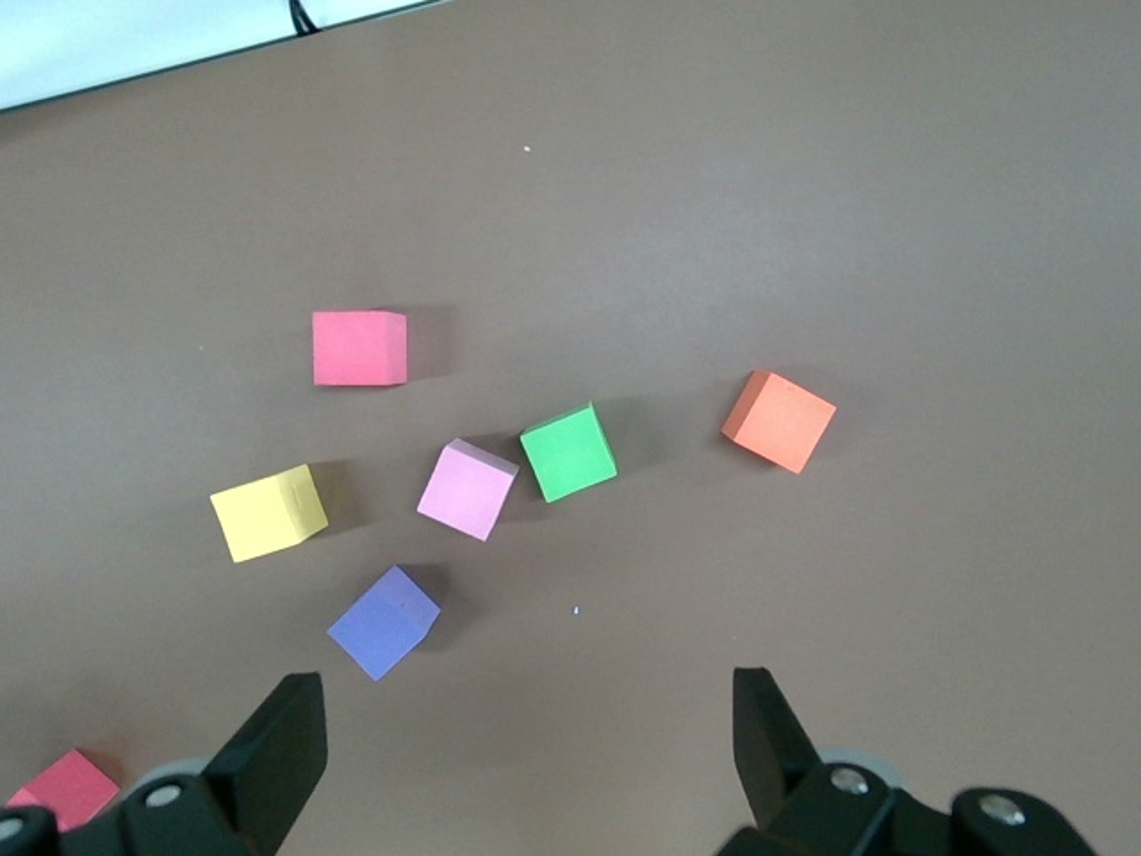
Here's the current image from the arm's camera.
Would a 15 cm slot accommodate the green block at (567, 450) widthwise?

yes

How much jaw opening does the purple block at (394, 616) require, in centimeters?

Just about 7.7 cm.

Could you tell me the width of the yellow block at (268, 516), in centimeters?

Approximately 8.0 cm.

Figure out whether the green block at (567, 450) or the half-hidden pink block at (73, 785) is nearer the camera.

The green block is the nearer one.

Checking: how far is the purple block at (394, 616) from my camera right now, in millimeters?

Maybe 578 mm.

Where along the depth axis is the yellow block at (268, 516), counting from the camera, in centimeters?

Roughly 56.2 cm.

